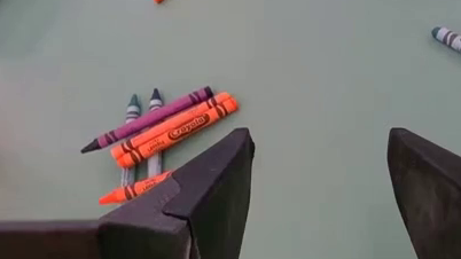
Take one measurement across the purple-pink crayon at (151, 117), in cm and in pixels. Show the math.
True size ≈ 9.5 cm
Opposite edges: (82, 150), (212, 89)
Size in pixels = √((212 − 82)² + (150 − 89)²) = 144 px
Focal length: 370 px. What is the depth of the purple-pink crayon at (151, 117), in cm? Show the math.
Depth = focal length × true size ÷ size in pixels = 370 × 9.5 ÷ 144 = 24.4 cm
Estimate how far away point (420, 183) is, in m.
0.084
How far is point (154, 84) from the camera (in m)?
0.292
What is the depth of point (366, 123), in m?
0.227
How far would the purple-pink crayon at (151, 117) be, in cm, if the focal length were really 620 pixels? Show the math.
Depth = focal length × true size ÷ size in pixels = 620 × 9.5 ÷ 144 = 40.9 cm
